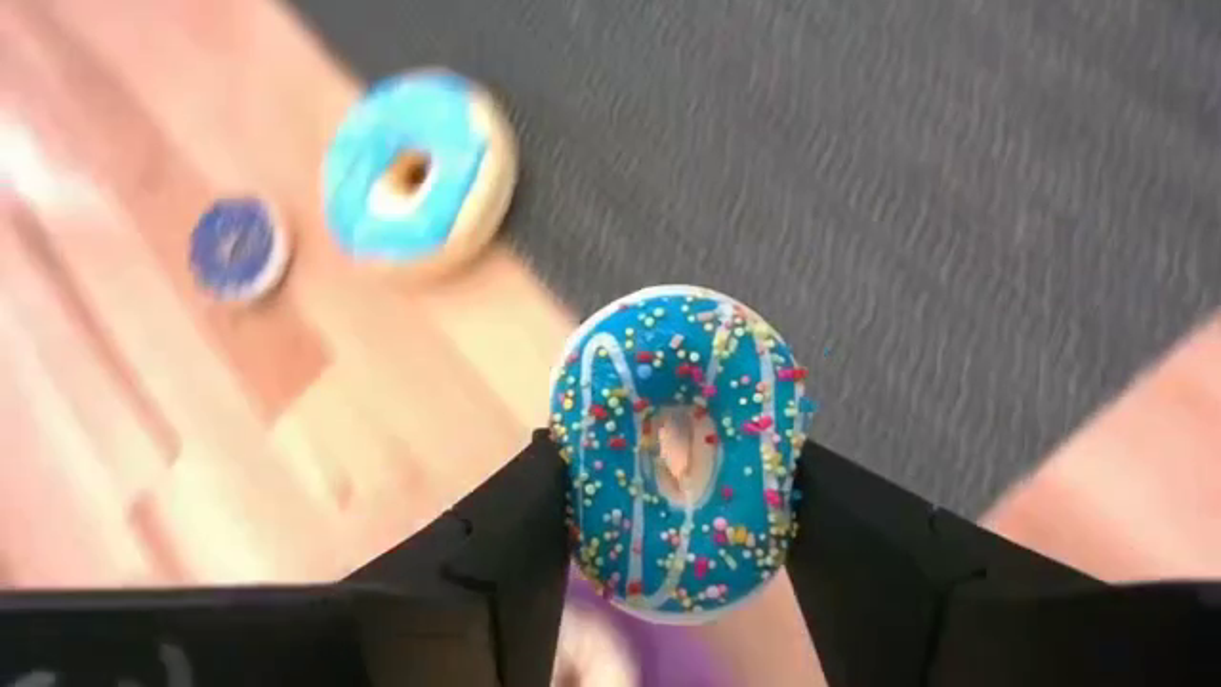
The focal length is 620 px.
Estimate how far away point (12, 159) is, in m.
0.351
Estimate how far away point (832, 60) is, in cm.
23.3
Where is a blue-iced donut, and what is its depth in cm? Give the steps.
Pixel: (676, 359)
Endpoints: (681, 287), (681, 621)
Size in the image = 621 - 287 = 334 px
Actual size ≈ 5.0 cm
Distance = focal length · actual size / size in the image = 620 · 5.0 / 334 = 9.3 cm
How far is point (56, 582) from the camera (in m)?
0.297
